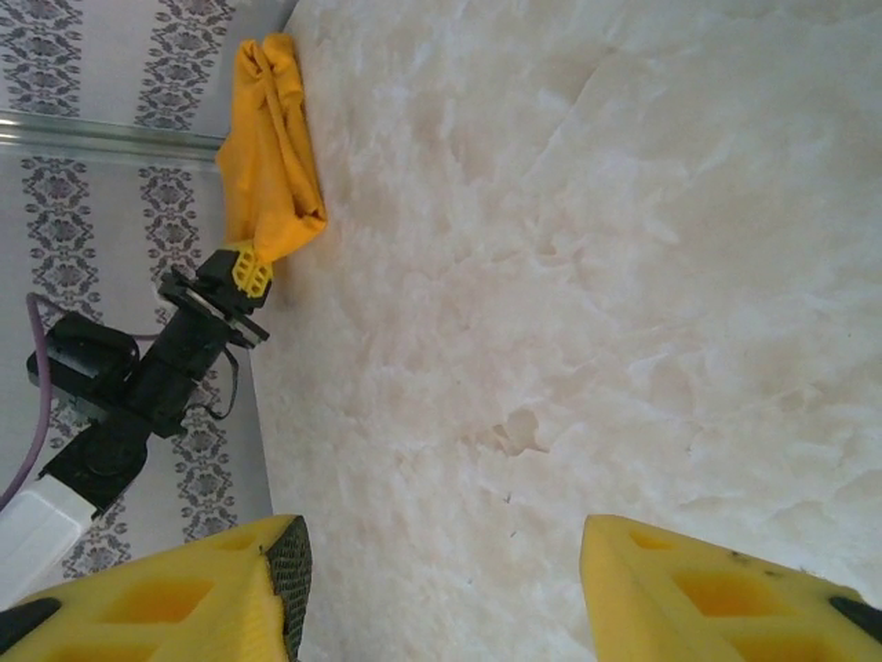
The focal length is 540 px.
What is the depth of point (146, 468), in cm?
70.0
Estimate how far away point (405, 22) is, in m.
0.378
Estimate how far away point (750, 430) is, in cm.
21.3
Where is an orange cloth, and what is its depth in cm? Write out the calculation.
Location: (265, 157)
Edge pixels: (242, 43), (282, 257)
Span in pixels = √((282 − 242)² + (257 − 43)²) = 218 px
Physical span ≈ 21.6 cm
Depth = focal length × physical span ÷ span in pixels = 540 × 21.6 ÷ 218 = 53.5 cm
